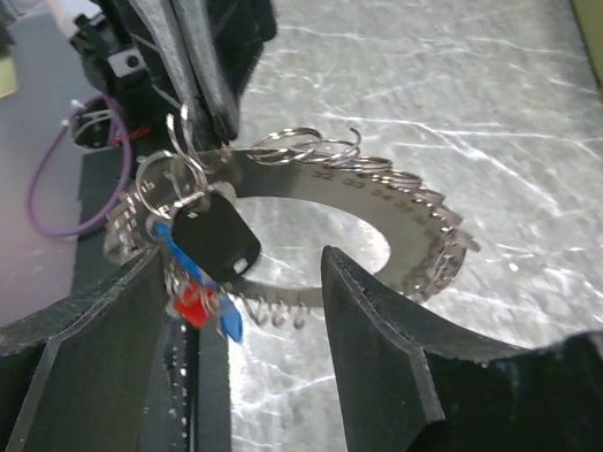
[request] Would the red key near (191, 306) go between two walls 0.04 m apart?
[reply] yep
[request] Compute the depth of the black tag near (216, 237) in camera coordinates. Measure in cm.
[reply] 14.8 cm
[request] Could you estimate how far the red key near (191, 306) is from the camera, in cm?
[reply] 15.5 cm
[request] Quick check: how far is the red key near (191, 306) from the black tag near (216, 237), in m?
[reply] 0.027 m
